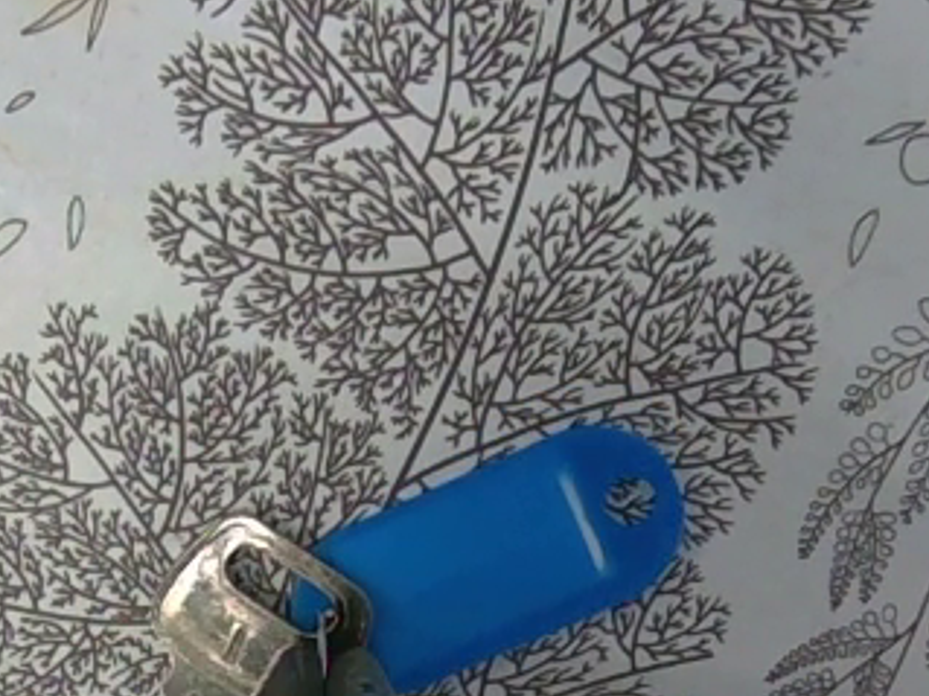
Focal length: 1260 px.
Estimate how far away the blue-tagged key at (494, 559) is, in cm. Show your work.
Real size: about 3.9 cm
Opposite edges: (371, 613), (673, 483)
Size in the image = sqrt((673 - 371)^2 + (613 - 483)^2) = 329 px
Depth = focal length * real size / size in the image = 1260 * 3.9 / 329 = 14.9 cm
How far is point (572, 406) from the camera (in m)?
0.149
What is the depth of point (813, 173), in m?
0.143
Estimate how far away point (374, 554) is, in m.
0.149
